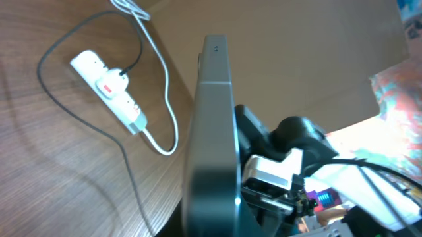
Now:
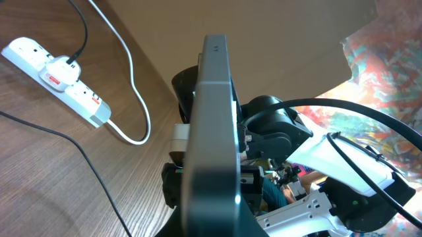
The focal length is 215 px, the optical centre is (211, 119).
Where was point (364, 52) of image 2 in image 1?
[393, 89]
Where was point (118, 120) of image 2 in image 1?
[151, 129]
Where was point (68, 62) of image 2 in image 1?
[120, 74]
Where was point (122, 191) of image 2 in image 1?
[149, 196]
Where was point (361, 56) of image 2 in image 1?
[390, 93]
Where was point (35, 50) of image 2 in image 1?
[95, 62]
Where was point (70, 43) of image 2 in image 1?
[120, 58]
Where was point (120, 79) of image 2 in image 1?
[156, 93]
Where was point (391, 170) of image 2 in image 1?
[419, 208]
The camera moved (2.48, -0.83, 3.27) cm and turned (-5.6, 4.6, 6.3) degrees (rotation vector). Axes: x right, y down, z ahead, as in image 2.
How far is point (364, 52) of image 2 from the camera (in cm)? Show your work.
Same point in image 1: (393, 89)
Lens distortion: small
Corrected for the turn = (393, 89) rotated by (5.6, -4.6, -6.3) degrees = (364, 51)
Disparity in y = 51 - 52 = -1 px, too small to triangulate
Depth by eye ≈ 208.1 cm
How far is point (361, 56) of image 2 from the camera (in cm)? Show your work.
Same point in image 1: (390, 93)
Lens distortion: small
Corrected for the turn = (390, 93) rotated by (5.6, -4.6, -6.3) degrees = (361, 56)
Disparity in x = 361 - 361 = 0 px, too small to triangulate
Depth by eye ≈ 210.0 cm
